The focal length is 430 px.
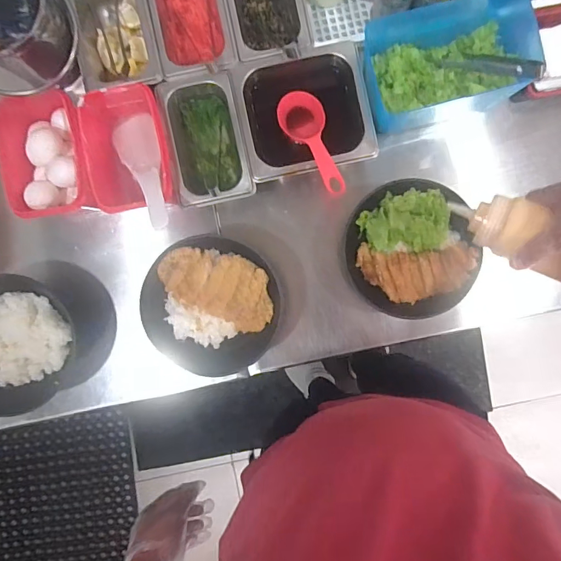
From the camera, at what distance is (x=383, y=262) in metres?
0.57

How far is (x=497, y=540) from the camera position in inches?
9.72

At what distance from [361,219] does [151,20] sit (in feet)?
1.29

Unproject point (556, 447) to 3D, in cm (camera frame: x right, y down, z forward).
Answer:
(91.9, 55.4, 137.7)

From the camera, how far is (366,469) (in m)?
0.32

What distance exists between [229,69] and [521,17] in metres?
0.39

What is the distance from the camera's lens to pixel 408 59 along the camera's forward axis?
0.59m

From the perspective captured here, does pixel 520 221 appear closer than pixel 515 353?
Yes

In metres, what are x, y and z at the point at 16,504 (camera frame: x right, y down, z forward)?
(-0.840, 0.716, 1.476)

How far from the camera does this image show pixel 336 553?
0.26 metres

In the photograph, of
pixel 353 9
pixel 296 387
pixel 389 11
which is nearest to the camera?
pixel 389 11

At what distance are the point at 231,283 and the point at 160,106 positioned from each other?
0.844ft

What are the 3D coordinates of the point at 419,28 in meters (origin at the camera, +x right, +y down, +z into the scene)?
(0.194, -0.351, 0.578)

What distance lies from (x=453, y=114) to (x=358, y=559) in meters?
0.62

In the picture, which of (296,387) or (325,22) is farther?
(296,387)

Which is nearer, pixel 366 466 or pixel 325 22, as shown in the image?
pixel 366 466

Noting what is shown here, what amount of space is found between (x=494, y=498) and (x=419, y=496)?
0.172 feet

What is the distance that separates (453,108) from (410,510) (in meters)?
0.58

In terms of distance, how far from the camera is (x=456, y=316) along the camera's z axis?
144.0 centimetres

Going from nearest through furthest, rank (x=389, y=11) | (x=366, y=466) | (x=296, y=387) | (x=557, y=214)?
(x=366, y=466)
(x=557, y=214)
(x=389, y=11)
(x=296, y=387)

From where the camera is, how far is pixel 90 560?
1493mm

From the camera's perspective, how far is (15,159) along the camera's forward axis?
59.1 centimetres

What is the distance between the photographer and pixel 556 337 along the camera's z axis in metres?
1.36
